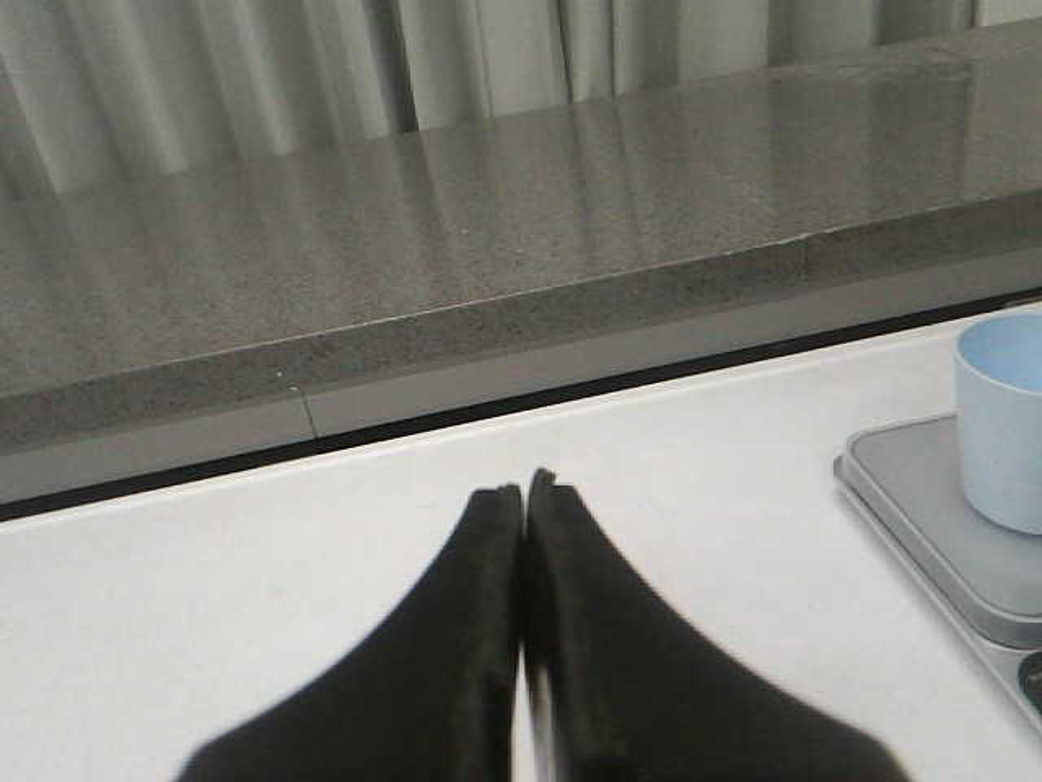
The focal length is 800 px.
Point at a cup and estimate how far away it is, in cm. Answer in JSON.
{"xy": [1000, 349], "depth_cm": 37.9}
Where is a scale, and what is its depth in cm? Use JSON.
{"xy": [979, 569], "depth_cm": 35.7}
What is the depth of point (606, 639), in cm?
7.4
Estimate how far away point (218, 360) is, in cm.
54.1
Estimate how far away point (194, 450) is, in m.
0.574
